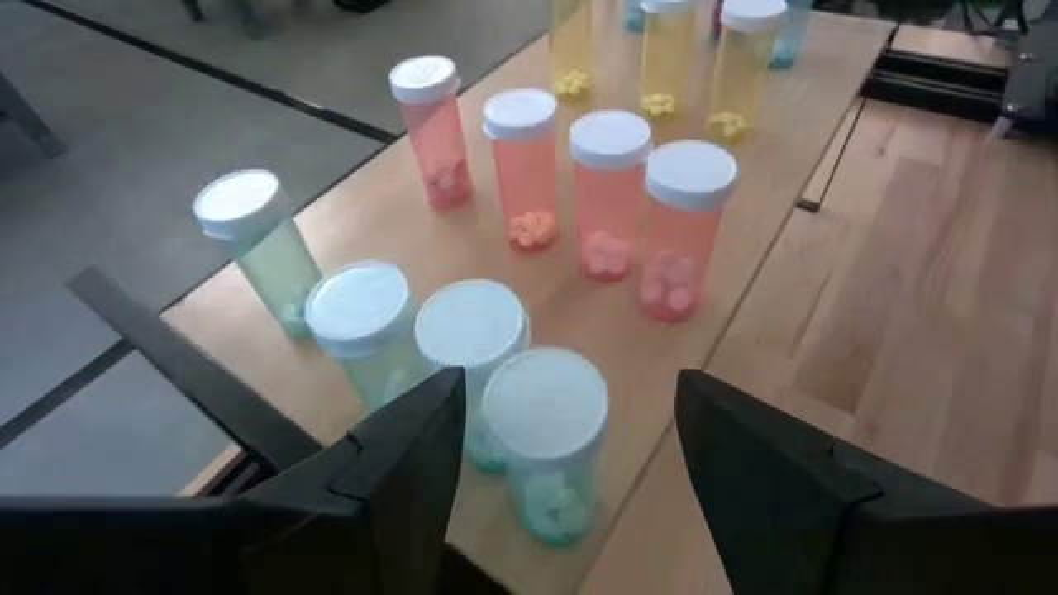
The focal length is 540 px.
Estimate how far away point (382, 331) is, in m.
0.131
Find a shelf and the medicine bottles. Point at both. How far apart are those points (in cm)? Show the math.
Shelf: at (777, 182), depth ≈ 24.1 cm
Medicine bottles: at (610, 209), depth ≈ 18.6 cm
Offset across the image ≈ 8.6 cm
Depth offset = 24.1 - 18.6 = 5.5 cm
Total distance = √(offset across the image² + depth offset²) = √(8.6² + 5.5²) = 10.2 cm
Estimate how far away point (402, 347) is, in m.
0.139
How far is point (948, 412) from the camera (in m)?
0.315
